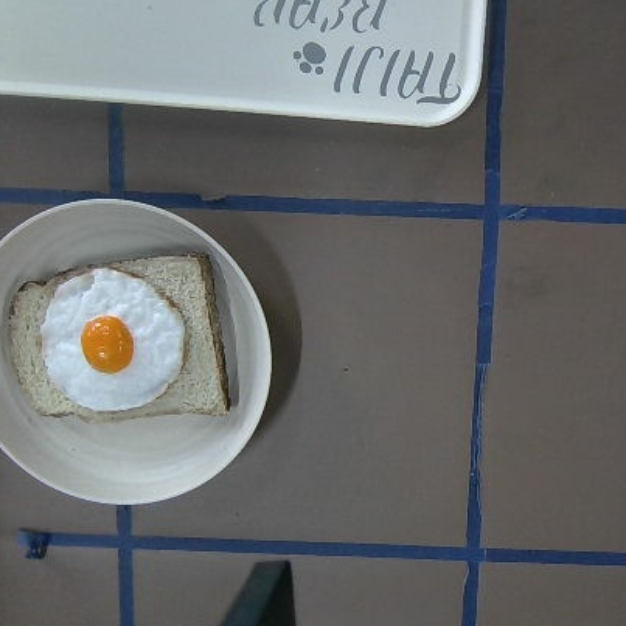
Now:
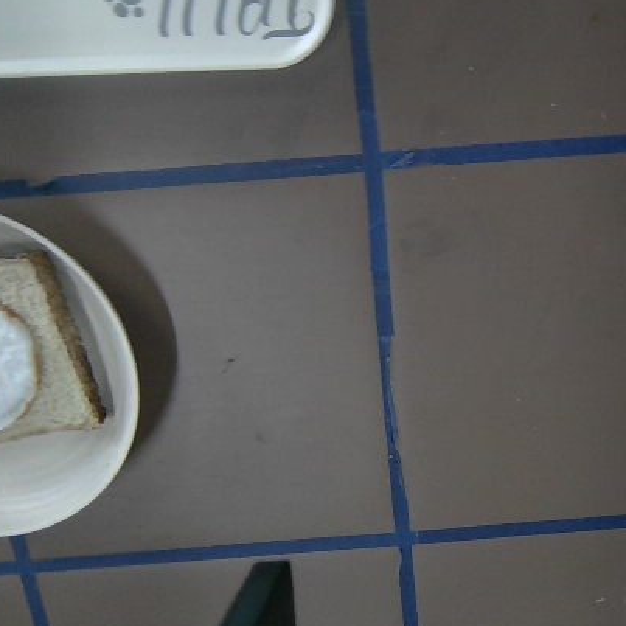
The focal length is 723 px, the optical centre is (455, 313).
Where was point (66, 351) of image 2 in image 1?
[211, 342]
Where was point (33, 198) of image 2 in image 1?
[205, 209]
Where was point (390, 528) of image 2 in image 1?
[462, 543]
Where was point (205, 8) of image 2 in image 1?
[374, 73]
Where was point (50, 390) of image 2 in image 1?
[189, 376]
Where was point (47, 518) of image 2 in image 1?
[158, 493]
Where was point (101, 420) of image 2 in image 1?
[227, 408]
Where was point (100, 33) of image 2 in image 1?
[288, 85]
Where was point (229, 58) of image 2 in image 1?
[387, 114]
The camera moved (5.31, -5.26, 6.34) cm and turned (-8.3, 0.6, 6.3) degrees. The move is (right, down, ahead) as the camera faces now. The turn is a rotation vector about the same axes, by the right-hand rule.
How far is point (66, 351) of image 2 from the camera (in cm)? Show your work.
Same point in image 1: (211, 342)
Lens distortion: small
With the camera's turn undone = (211, 342) rotated by (8.3, -0.6, -6.3) degrees = (201, 264)
Parallax in x = 201 - 66 = 135 px
Pixels from centre = 201 - 455 = -254 px
Depth = (focal length * move right - pixels from centre * move ahead) / parallax = (723 * 5.31 - (-254) * 6.34) / 135 = (3839.13 - (-1610.36)) / 135 = 5449.49 / 135 = 40.4 cm
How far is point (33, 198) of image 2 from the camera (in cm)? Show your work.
Same point in image 1: (205, 209)
Lens distortion: small
With the camera's turn undone = (205, 209) rotated by (8.3, -0.6, -6.3) degrees = (173, 129)
Parallax in x = 173 - 33 = 140 px
Pixels from centre = 173 - 455 = -282 px
Depth = (focal length * move right - pixels from centre * move ahead) / parallax = (723 * 5.31 - (-282) * 6.34) / 140 = (3839.13 - (-1787.88)) / 140 = 5627.01 / 140 = 40.2 cm
